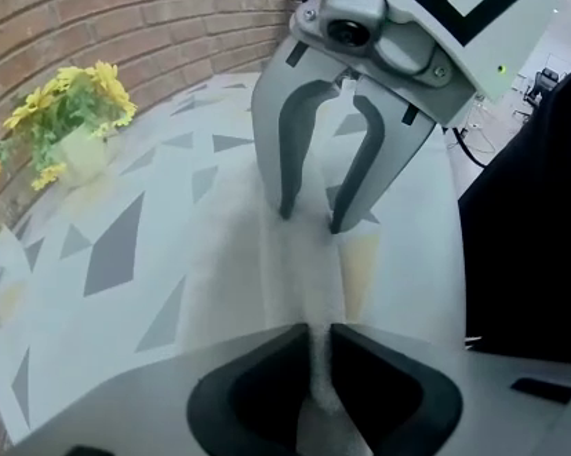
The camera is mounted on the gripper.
For point (339, 70) versus the towel at (295, 272), closer to the camera is point (339, 70).
Measured from the camera, the closer of point (288, 143) and point (269, 266) is point (288, 143).
Of point (360, 324) and point (359, 88), the one farther from the camera is point (360, 324).
The depth of point (322, 50) is 3.3 inches.
From the lens, point (462, 339) is about 3.9 inches away.
